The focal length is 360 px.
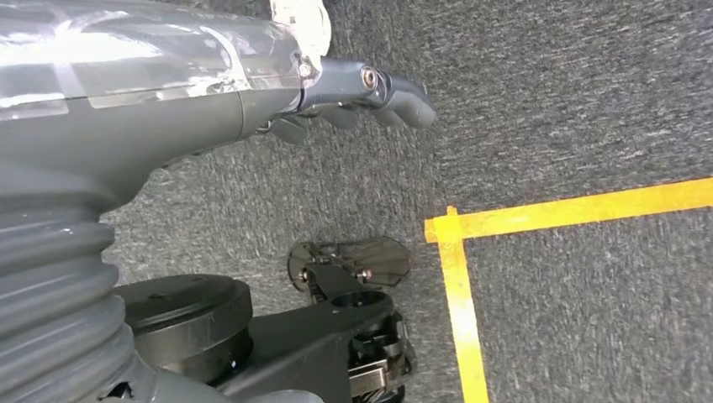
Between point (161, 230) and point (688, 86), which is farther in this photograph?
point (161, 230)

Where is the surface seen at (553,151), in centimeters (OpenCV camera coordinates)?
(21.3, -5.1, 39.1)

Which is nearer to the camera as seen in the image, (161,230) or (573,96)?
(573,96)

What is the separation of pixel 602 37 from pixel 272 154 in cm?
40.4

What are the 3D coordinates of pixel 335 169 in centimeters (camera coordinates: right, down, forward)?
(-2.9, -3.8, 47.3)

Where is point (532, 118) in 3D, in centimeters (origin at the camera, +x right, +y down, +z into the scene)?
(19.2, -8.8, 39.5)

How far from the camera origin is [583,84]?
37.7 cm

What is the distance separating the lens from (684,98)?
35.1 centimetres

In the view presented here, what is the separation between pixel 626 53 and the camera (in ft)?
1.188

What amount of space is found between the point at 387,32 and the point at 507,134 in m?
0.188

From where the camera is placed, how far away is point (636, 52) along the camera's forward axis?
0.359 m

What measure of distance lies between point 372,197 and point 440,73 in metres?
0.169

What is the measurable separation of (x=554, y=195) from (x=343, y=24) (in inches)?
12.68

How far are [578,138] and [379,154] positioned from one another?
0.219 m

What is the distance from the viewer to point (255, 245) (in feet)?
1.706

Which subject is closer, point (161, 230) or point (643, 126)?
point (643, 126)

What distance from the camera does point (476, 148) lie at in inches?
16.39

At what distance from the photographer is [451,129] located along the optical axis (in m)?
0.423

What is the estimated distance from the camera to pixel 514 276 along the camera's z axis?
1.366ft

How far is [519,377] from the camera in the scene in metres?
0.424

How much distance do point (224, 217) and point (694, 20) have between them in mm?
584
